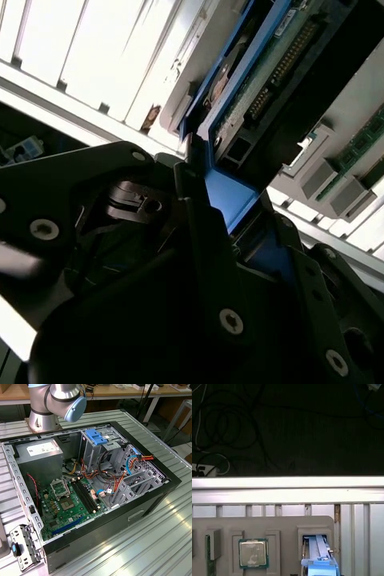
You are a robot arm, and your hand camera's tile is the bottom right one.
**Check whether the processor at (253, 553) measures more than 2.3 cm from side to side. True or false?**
true

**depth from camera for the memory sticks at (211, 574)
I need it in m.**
Roughly 0.268 m from the viewpoint.

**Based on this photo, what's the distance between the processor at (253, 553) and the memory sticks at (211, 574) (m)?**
roughly 0.058 m

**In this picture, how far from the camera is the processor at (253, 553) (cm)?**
Estimated at 27.2 cm.

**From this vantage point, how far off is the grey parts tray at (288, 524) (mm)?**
Estimated at 286 mm.

